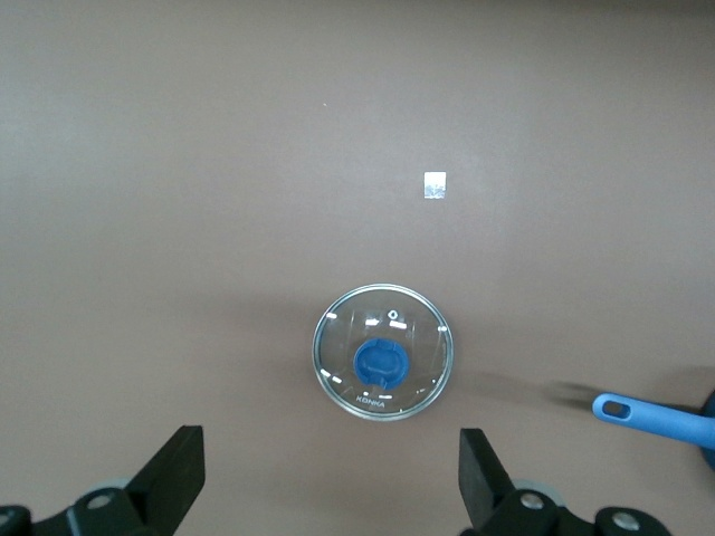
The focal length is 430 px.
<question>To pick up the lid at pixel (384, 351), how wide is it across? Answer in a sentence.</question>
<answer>In reality, the lid at pixel (384, 351) is 170 mm wide.</answer>
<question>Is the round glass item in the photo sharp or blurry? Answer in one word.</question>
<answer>Sharp</answer>
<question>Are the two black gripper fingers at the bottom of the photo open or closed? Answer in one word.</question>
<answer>Open</answer>
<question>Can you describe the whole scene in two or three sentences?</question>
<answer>A round glass lid with a blue knob rests on a plain greyish-beige surface, with a small pale rectangular tag lying beyond it. A blue handle with a hole in its end reaches in from the right edge. Two black gripper fingers are visible at the bottom of the view.</answer>
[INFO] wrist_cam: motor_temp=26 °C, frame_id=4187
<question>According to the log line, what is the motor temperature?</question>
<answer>26 °C</answer>
